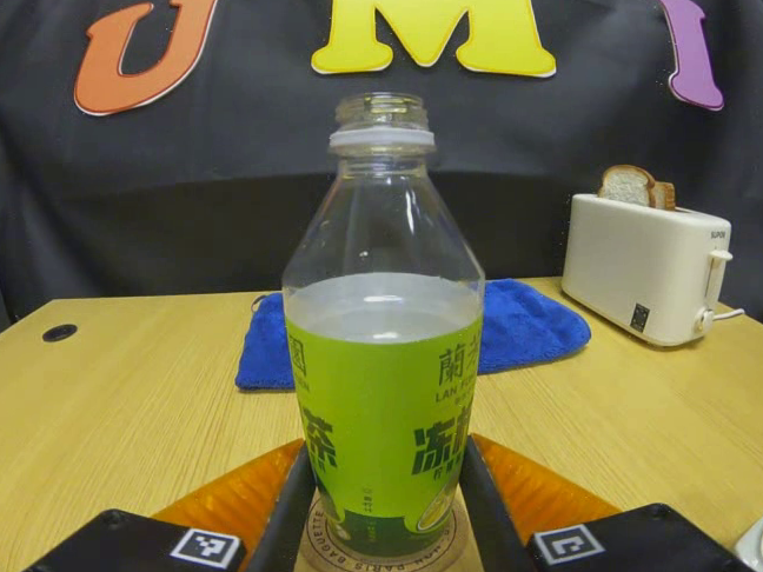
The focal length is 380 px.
(1) How far should the jaws open to grab the bottle? (Unit: inches) Digits only.
Solution: 2.0
(2) nearer the camera? the bottle or the blue towel
Solution: bottle
